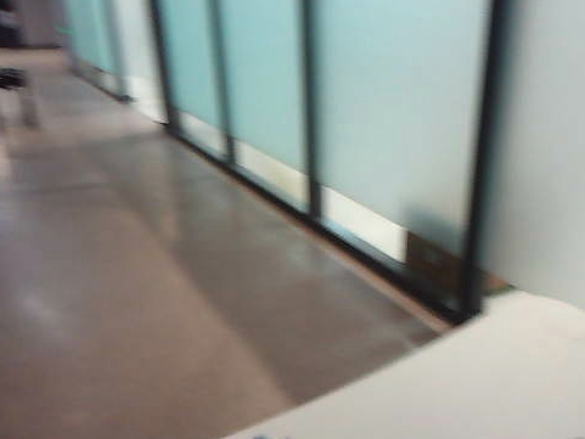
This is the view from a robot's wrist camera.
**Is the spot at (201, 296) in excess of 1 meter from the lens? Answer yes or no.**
Yes

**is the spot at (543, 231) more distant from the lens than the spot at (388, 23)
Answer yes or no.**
No

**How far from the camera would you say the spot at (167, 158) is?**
3.92 meters

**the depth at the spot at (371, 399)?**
0.50 meters

